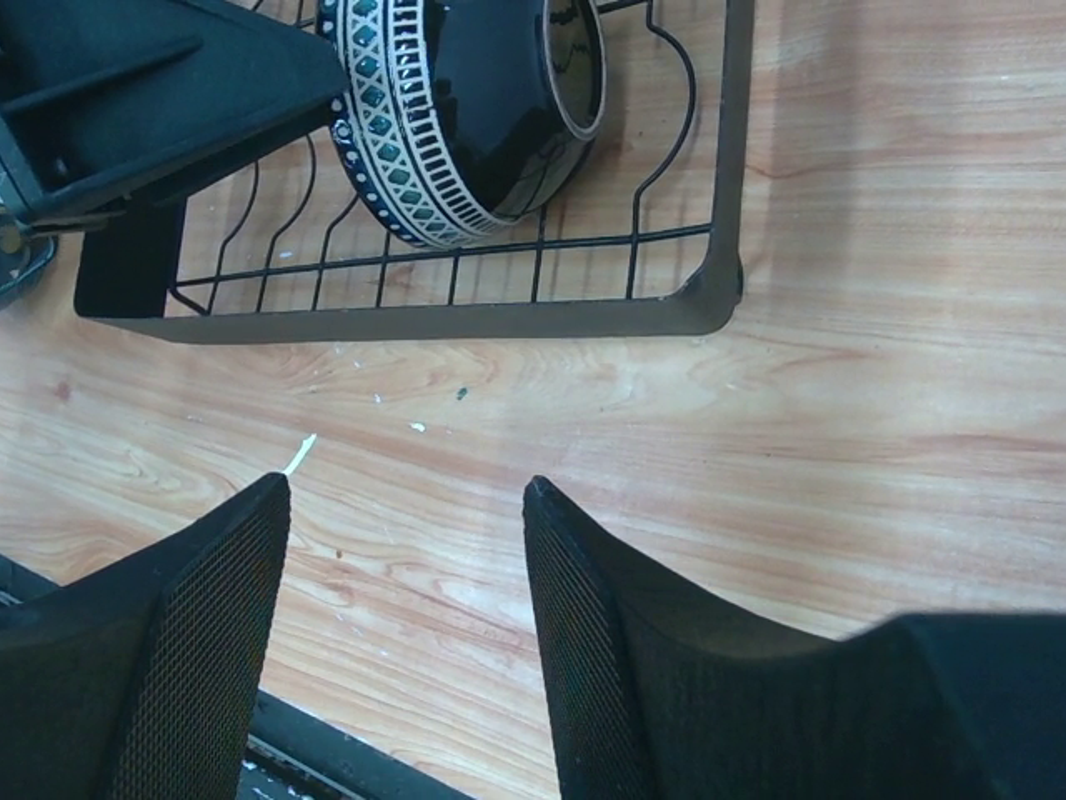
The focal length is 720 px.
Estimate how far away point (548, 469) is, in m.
0.280
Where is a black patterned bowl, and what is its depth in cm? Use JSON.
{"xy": [472, 107], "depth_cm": 20.7}
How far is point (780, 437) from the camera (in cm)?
23.8
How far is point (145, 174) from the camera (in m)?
0.182
